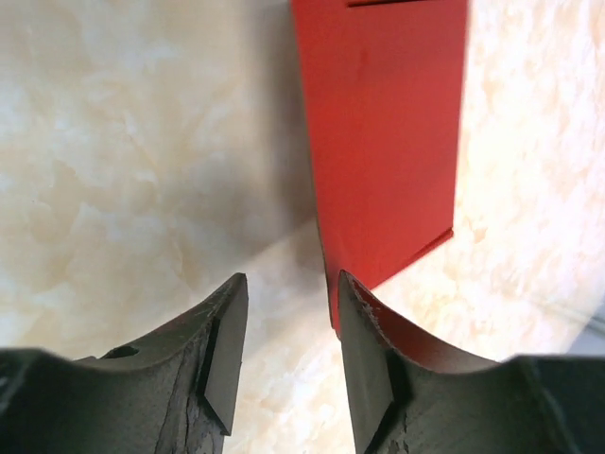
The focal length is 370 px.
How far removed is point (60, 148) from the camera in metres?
0.111

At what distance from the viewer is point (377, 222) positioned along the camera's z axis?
0.621 ft

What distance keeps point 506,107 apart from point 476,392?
0.273m

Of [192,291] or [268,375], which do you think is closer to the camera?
[192,291]

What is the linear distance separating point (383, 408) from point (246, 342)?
0.118m

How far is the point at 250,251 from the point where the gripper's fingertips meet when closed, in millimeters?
28

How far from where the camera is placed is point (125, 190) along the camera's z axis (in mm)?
126

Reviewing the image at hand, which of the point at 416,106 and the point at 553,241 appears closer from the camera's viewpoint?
the point at 416,106

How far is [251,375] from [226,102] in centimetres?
13.3

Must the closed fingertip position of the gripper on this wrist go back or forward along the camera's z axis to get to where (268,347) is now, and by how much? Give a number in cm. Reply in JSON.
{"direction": "forward", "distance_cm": 4.2}

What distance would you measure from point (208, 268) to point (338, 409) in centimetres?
15.5

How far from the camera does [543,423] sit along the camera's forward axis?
32 millimetres

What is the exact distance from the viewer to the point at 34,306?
12.0 centimetres

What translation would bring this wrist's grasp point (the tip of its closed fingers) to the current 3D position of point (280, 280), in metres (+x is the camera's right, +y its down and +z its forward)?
(-0.007, 0.004, 0.032)

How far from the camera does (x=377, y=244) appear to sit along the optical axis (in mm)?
194

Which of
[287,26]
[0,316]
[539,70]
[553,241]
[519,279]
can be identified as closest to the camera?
[0,316]

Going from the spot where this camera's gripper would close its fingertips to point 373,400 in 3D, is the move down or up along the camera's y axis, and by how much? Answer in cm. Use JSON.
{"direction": "down", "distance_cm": 1.8}

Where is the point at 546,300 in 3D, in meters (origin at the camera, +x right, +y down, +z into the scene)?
(0.311, 0.089, 0.466)

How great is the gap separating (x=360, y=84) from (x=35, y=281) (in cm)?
14.2

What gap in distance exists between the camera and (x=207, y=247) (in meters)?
0.152

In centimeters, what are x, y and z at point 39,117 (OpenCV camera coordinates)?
(-7.6, -3.3, 10.6)

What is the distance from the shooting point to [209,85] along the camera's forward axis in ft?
0.435

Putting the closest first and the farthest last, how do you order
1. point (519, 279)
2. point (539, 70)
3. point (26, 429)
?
1. point (26, 429)
2. point (539, 70)
3. point (519, 279)

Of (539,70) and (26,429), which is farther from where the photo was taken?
(539,70)

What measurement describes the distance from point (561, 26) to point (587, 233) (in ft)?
1.058

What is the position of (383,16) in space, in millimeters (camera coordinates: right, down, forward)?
(34, -90, 155)

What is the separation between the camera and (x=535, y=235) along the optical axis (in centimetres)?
37.3
